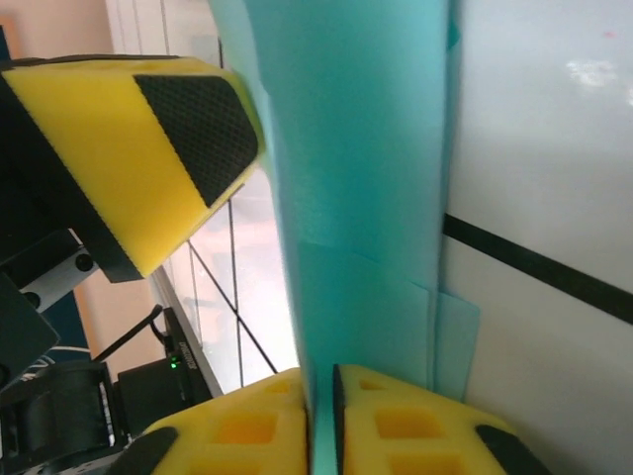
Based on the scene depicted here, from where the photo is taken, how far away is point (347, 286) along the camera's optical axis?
0.09 metres

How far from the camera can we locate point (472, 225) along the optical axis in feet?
0.22

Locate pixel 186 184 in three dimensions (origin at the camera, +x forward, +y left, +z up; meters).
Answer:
(0.083, 0.028, 0.012)

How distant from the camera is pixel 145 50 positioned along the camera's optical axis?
0.960 feet

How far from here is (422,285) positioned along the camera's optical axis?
0.249 ft

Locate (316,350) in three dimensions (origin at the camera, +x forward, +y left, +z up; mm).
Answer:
(89, 0, -25)

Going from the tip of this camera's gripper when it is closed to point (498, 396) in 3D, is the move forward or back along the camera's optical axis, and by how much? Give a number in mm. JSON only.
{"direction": "back", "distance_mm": 24}

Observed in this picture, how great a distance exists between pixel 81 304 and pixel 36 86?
630 millimetres

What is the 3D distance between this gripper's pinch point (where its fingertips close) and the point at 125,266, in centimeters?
6.3

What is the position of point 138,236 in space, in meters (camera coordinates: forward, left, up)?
(0.097, 0.044, 0.001)

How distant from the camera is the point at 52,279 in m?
0.12

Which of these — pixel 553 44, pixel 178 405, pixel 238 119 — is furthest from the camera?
pixel 178 405

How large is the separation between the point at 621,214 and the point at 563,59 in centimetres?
2.1

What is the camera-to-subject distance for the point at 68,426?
30.6cm

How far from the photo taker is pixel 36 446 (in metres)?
0.29

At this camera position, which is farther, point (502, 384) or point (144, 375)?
point (144, 375)

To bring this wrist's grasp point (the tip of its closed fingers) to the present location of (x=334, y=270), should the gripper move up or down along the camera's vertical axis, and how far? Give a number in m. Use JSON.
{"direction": "up", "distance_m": 0.028}

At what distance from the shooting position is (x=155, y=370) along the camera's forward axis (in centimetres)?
37.1

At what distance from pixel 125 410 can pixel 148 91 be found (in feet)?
1.15

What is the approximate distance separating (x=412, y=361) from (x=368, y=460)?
3.0cm

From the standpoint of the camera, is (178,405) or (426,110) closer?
(426,110)

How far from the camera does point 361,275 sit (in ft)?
0.28

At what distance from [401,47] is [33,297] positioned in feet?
0.39

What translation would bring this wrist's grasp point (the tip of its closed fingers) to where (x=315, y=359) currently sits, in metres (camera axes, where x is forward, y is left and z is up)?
(-0.004, 0.002, 0.008)

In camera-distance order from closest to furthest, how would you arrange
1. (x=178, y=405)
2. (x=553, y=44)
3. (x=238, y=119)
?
1. (x=553, y=44)
2. (x=238, y=119)
3. (x=178, y=405)

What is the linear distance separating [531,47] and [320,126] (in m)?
0.04

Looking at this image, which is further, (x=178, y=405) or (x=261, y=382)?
(x=178, y=405)
